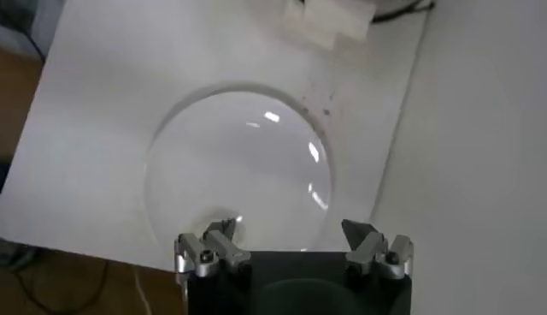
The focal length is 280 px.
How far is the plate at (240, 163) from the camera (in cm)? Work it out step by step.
Real size ≈ 31.5 cm
Opposite edges: (148, 168), (329, 172)
Apparent size = √((329 − 148)² + (172 − 168)²) = 181 px
Distance = focal length × real size / apparent size = 280 × 31.5 / 181 = 48.7 cm
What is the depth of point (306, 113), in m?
0.52
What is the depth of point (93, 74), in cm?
43.1
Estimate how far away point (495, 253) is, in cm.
32.4
